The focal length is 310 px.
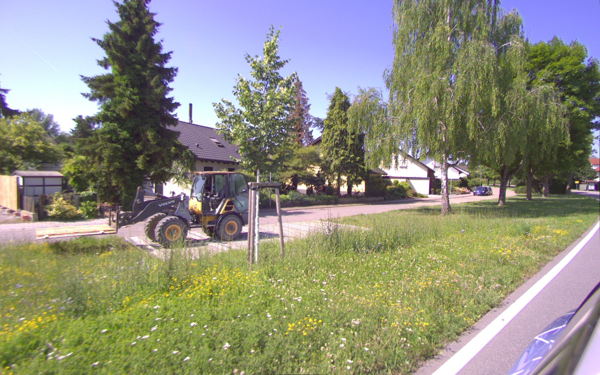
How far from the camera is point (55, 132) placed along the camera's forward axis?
228ft

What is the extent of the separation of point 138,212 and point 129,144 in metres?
9.09

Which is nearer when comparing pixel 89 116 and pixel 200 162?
pixel 89 116

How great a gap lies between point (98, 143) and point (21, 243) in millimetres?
9519

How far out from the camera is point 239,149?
587 cm

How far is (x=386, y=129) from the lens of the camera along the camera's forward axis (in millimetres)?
20235

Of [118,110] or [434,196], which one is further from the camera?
[434,196]

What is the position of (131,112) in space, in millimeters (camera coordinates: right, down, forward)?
(-9551, -4029, 18050)

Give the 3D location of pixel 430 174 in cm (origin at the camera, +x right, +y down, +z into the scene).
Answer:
(2552, -171, 5871)

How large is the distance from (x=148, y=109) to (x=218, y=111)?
14447 millimetres

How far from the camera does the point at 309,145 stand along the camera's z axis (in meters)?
32.9

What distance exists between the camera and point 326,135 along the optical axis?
31.6m

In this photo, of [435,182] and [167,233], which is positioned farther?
[435,182]

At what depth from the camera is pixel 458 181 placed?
199 ft

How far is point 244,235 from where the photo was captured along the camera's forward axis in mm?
12592

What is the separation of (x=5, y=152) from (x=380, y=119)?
26.8 meters

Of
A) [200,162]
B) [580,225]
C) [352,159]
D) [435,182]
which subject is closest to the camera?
[580,225]

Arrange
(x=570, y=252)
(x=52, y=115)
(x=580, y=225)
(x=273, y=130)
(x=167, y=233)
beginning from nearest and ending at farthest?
(x=273, y=130)
(x=570, y=252)
(x=167, y=233)
(x=580, y=225)
(x=52, y=115)

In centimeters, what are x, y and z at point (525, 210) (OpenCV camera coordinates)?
(1549, 171, 2096)

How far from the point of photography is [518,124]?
1698cm

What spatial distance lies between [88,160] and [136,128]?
3465 mm

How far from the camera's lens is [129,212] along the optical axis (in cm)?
1006

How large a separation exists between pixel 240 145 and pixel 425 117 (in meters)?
13.0
